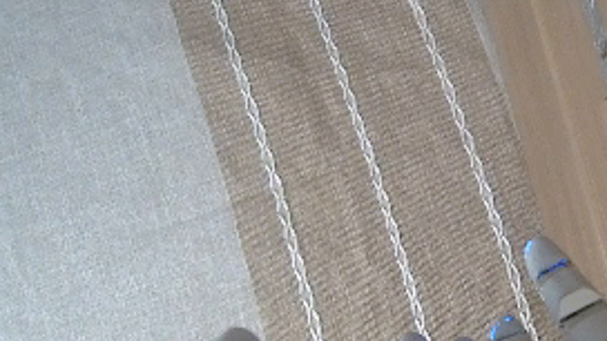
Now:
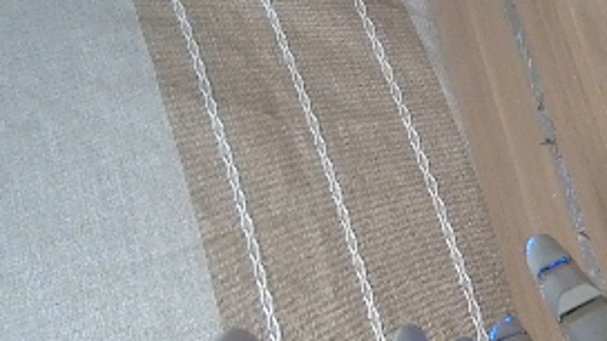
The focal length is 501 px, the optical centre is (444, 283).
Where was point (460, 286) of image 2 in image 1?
[499, 250]
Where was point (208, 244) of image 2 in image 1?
[237, 206]
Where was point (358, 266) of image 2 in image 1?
[391, 229]
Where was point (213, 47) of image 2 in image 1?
out of view
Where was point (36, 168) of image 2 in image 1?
[62, 128]
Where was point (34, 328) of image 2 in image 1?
[70, 293]
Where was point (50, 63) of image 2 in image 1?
[69, 16]
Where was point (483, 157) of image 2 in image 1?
[526, 110]
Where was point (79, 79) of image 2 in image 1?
[99, 32]
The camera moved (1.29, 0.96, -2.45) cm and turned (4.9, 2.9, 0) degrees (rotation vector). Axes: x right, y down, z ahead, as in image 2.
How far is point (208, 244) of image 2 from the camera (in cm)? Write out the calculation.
Same point in image 1: (237, 206)
Lens distortion: small
With the camera's turn undone = (237, 206) rotated by (-4.9, -2.9, 0) degrees = (209, 248)
Disparity in y = 248 − 244 = 4 px, too small to triangulate
Estimated depth ≈ 53.4 cm
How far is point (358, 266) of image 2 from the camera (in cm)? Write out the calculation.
Same point in image 1: (391, 229)
Lens distortion: small
With the camera's turn undone = (391, 229) rotated by (-4.9, -2.9, 0) degrees = (366, 272)
Disparity in x = 366 − 358 = 8 px, too small to triangulate
Estimated depth ≈ 52.8 cm
